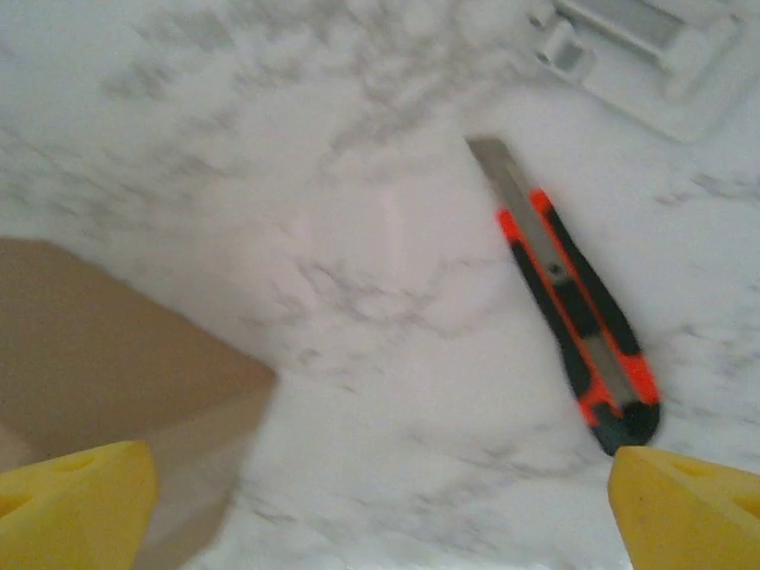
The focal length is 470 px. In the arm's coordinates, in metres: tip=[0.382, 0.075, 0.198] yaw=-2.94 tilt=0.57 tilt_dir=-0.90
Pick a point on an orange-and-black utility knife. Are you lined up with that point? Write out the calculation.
Orange-and-black utility knife: pixel (610, 377)
Going straight down, the gripper lands at: (472, 372)
Error right in the picture ~ 0.072 m
Error up in the picture ~ 0.001 m
Picture right, in the arm's axes = (cos(yaw), sin(yaw)) = (cos(-2.94), sin(-2.94)) = (-0.980, -0.200)
Picture up, in the arm's axes = (-sin(yaw), cos(yaw)) = (0.200, -0.980)
Move = error right * picture right + error up * picture up = 0.072 * (-0.980, -0.200) + 0.001 * (0.200, -0.980) = (-0.070, -0.015) m
Goal = tip + move = (0.382, 0.075) + (-0.070, -0.015) = (0.312, 0.060) m
Distance to move = sqrt((-0.070)**2 + (-0.015)**2) = 0.072 m
Lined up (within 0.02 m)? 0.072 >= 0.02, so no
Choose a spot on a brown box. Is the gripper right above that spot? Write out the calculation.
Brown box: pixel (103, 367)
Going straight down, the gripper lands at: (472, 372)
Error right in the picture ~ -0.163 m
Error up in the picture ~ 0.009 m
Picture right, in the arm's axes = (cos(yaw), sin(yaw)) = (cos(-2.94), sin(-2.94)) = (-0.980, -0.200)
Picture up, in the arm's axes = (-sin(yaw), cos(yaw)) = (0.200, -0.980)
Move = error right * picture right + error up * picture up = -0.163 * (-0.980, -0.200) + 0.009 * (0.200, -0.980) = (0.162, 0.024) m
Goal = tip + move = (0.382, 0.075) + (0.162, 0.024) = (0.544, 0.099) m
Distance to move = sqrt(0.162**2 + 0.024**2) = 0.164 m
Lined up (within 0.02 m)? 0.164 >= 0.02, so no
